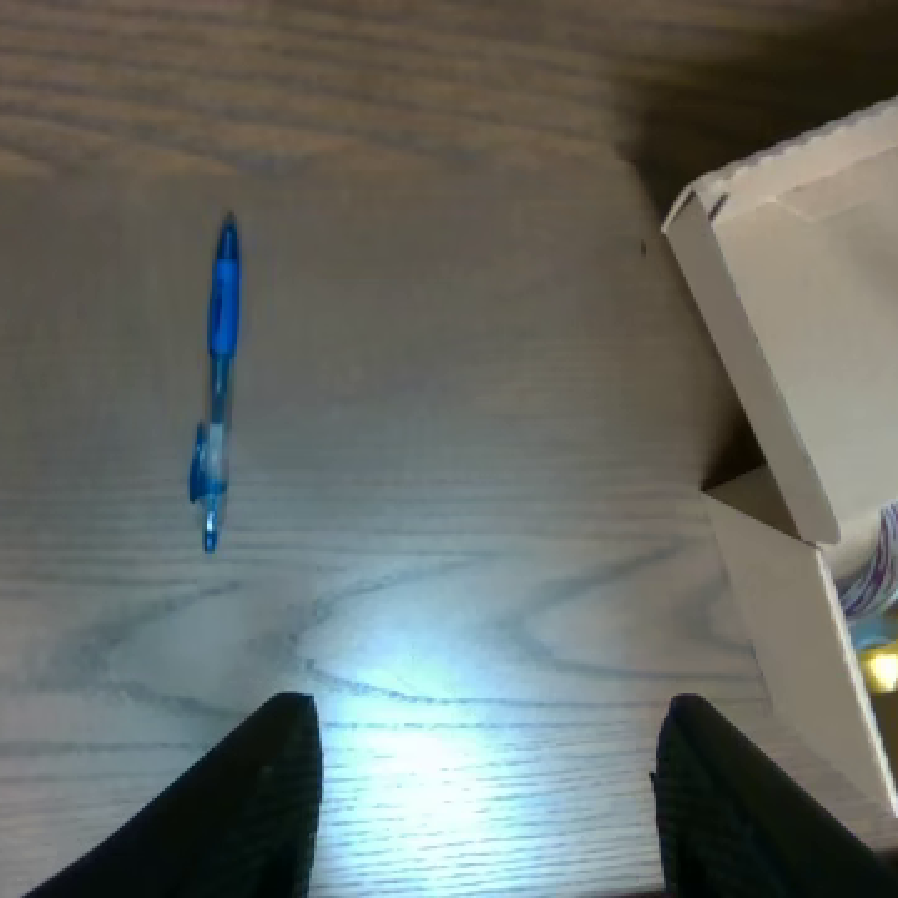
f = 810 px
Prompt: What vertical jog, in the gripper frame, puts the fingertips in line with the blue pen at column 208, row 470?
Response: 3.7 inches down

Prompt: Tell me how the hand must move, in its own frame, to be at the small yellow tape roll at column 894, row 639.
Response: 7.9 inches right; 7.2 inches down; 9.6 inches forward

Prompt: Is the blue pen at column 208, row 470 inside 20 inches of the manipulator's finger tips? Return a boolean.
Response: true

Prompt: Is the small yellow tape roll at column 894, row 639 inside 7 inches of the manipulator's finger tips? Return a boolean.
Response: false

